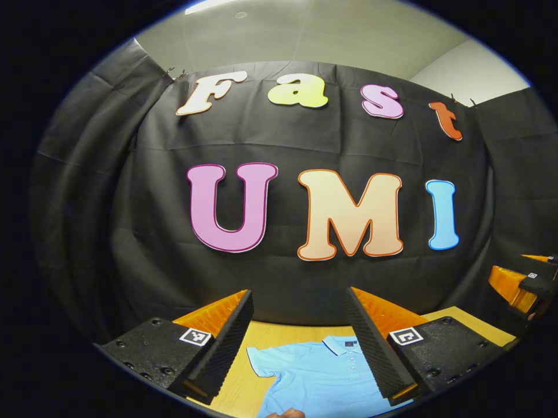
- Could you estimate how far the point at x=293, y=291 is from the camera?
- 520 mm
- Estimate the camera's range to the point at x=358, y=185.
- 518 mm
- I'm trying to figure out if the point at x=269, y=74 or the point at x=293, y=167 is closer to the camera. Which?
- The point at x=293, y=167
- Distance from camera to the point at x=195, y=201: does it exceed 400 mm? (Y/N)
- Y
